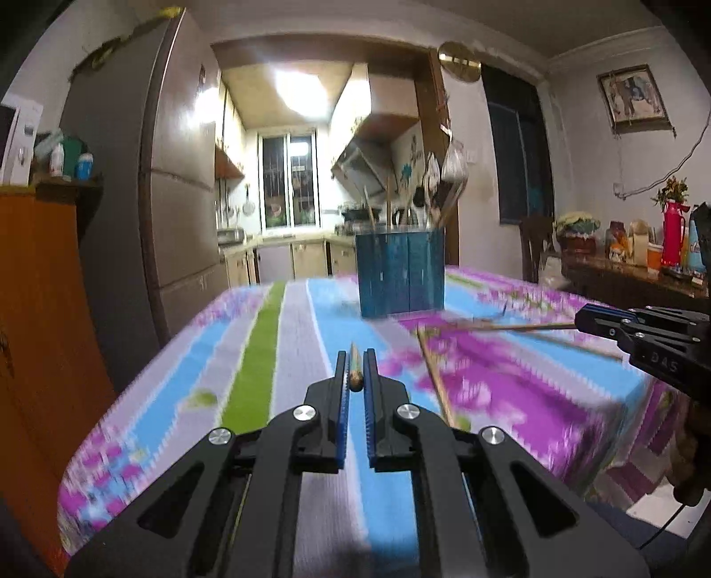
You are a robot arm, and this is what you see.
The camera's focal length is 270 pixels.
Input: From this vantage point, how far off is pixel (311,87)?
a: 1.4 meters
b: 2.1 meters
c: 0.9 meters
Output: b
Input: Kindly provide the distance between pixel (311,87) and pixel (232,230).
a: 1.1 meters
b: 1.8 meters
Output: b
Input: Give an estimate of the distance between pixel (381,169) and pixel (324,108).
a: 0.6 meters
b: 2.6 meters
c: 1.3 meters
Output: c
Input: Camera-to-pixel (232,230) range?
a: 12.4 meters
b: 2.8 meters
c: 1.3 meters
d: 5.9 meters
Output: b
